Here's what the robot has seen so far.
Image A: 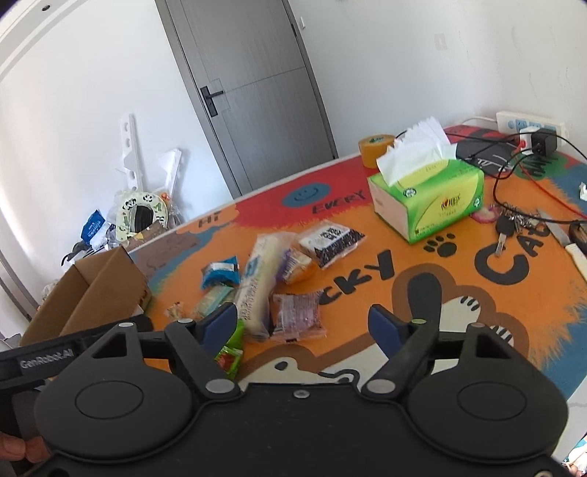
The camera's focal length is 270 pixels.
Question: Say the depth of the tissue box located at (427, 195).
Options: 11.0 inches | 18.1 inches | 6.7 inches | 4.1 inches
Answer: 11.0 inches

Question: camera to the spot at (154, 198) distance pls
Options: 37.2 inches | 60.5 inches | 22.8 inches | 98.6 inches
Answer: 60.5 inches

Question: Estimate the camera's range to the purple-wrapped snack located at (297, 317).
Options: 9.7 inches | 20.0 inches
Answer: 9.7 inches

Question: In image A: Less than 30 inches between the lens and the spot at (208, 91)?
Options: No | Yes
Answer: No

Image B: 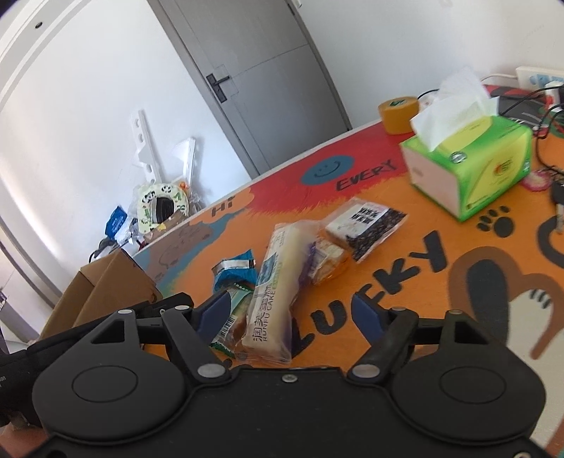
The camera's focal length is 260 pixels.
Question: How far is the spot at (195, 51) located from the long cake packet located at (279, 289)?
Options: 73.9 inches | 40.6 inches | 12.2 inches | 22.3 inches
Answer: 73.9 inches

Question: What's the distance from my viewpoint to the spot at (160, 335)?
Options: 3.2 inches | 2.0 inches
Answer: 3.2 inches

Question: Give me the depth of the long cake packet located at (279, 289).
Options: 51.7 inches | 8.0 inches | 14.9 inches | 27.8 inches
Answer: 8.0 inches

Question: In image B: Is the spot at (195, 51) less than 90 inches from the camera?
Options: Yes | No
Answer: Yes

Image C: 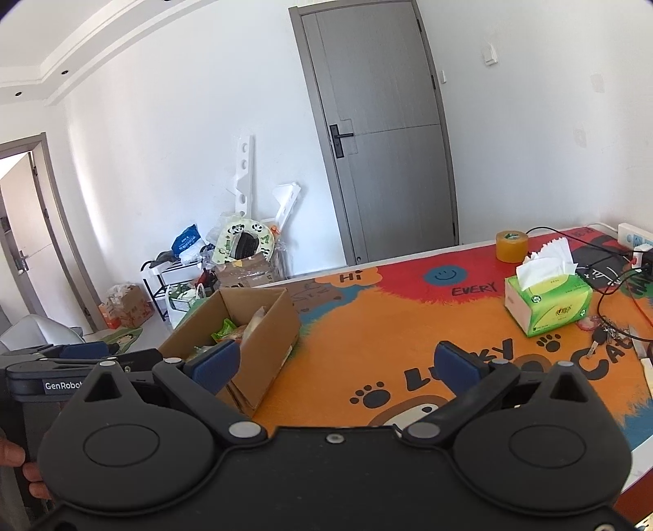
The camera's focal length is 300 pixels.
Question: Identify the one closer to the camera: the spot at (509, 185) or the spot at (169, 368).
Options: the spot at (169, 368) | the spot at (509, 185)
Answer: the spot at (169, 368)

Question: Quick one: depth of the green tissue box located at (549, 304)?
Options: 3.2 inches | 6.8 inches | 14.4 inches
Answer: 14.4 inches

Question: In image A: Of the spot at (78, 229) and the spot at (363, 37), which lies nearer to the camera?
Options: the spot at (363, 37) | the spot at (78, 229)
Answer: the spot at (363, 37)

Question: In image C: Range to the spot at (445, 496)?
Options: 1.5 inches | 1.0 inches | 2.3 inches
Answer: 1.5 inches

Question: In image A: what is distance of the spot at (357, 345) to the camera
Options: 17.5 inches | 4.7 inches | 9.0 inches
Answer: 9.0 inches

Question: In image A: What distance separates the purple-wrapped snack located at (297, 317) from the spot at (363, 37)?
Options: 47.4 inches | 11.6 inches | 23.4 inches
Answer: 47.4 inches

